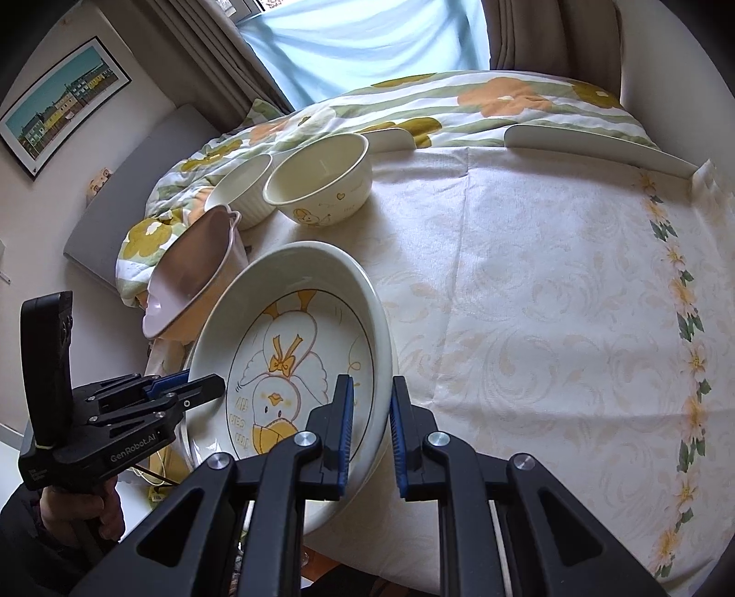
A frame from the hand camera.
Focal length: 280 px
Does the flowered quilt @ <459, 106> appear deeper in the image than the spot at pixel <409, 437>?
yes
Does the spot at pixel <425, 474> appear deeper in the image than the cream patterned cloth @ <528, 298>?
no
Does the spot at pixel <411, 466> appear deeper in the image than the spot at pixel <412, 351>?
no
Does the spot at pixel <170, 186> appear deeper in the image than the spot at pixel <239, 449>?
yes
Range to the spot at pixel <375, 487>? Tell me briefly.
It's roughly 14.6 cm from the lens.
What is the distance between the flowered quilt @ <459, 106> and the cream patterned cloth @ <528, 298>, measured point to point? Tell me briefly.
Just about 75.4 cm.
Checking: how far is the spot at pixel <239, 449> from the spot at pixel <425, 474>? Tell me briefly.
It's about 13.8 cm.
